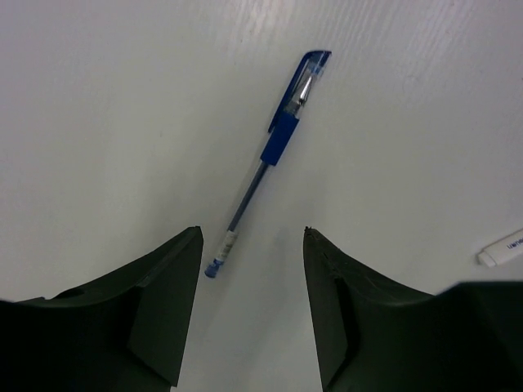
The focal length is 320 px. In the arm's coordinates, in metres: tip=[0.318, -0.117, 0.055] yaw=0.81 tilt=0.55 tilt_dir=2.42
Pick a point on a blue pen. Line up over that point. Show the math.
Blue pen: pixel (286, 118)
Spot straight below the gripper: (255, 201)
Offset right in the image ≈ 0.018 m
Offset up in the image ≈ 0.049 m
Image right, in the arm's axes = (cos(yaw), sin(yaw)) = (cos(0.81), sin(0.81)) = (0.689, 0.724)
Image up, in the arm's axes = (-sin(yaw), cos(yaw)) = (-0.724, 0.689)
Move = offset right × image right + offset up × image up = 0.018 × (0.689, 0.724) + 0.049 × (-0.724, 0.689) = (-0.023, 0.047) m
Target = tip + move = (0.318, -0.117) + (-0.023, 0.047) = (0.295, -0.070) m
Distance to move = √((-0.023)² + 0.047²) = 0.052 m
Lined up to begin with (within 0.02 m)? 0.052 ≥ 0.02, so no
